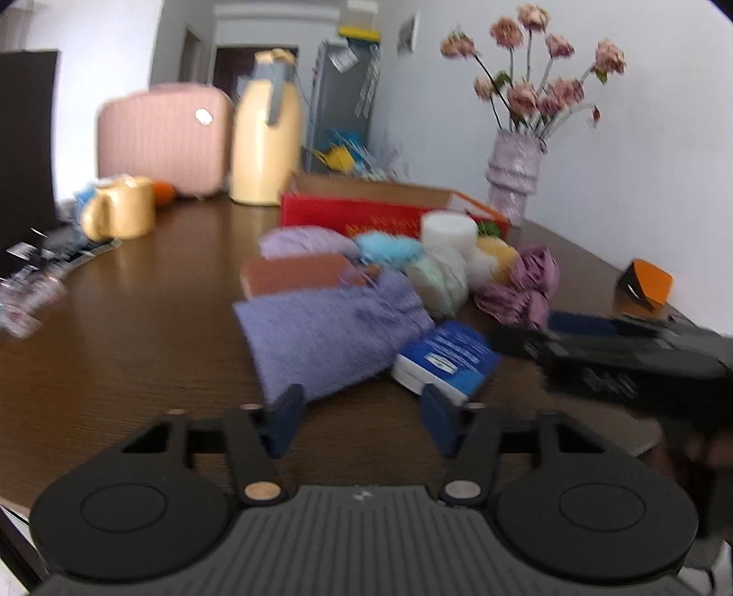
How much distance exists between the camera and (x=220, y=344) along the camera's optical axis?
0.242m

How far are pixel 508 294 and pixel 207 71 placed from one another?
16.488 feet

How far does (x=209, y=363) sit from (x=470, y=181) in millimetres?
1420

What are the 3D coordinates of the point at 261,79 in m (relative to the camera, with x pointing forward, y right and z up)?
(0.532, -0.198, 0.434)

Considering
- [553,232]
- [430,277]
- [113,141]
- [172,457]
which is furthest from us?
[553,232]

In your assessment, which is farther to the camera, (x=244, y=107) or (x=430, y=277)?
(x=244, y=107)

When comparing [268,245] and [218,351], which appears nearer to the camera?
[218,351]

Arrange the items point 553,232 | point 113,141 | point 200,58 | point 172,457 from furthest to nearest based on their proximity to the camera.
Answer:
point 200,58
point 553,232
point 113,141
point 172,457

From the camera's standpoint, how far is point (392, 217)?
0.437 meters

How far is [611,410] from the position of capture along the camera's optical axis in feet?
0.723

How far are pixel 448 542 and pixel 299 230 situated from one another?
1.143ft

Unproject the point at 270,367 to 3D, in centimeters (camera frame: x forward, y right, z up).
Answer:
(19.7, -5.6, -3.7)

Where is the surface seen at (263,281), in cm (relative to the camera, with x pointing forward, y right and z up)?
(27.1, -8.2, 2.0)

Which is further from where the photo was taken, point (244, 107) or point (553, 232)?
point (553, 232)

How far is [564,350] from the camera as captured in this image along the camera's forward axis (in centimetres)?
13.3

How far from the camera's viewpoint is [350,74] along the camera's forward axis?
8.740 ft

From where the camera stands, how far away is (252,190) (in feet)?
2.016

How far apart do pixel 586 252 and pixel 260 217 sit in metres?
0.750

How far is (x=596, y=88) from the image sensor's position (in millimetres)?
626

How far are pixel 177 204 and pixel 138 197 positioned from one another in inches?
8.06

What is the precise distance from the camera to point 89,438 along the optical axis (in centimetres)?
14.0

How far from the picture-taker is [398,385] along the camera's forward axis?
23.0 centimetres

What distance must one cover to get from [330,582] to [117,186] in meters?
0.590
